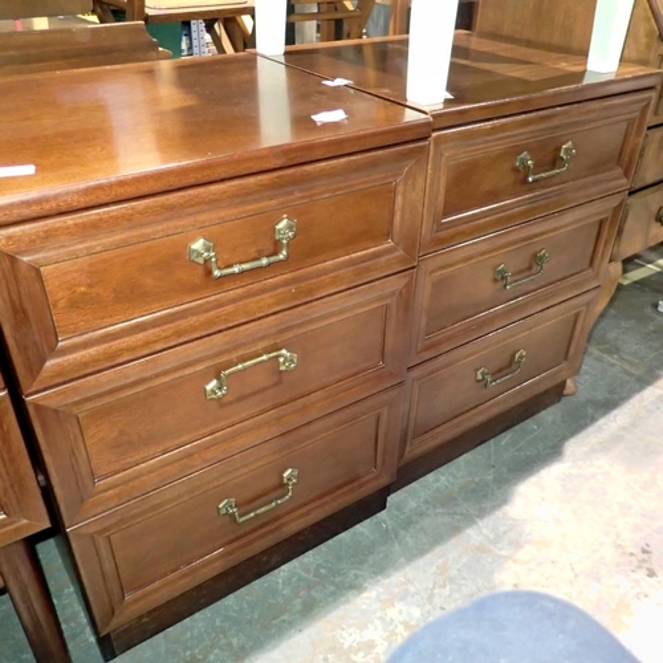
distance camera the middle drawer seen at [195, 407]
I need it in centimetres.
144.1 centimetres
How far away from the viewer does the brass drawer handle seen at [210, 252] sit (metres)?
1.334 metres
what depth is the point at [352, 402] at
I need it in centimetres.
162.1 centimetres
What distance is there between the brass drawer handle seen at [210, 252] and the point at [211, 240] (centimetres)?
1.6 centimetres
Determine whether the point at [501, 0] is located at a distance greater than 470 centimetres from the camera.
no
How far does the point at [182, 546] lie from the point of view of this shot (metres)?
1.549 metres
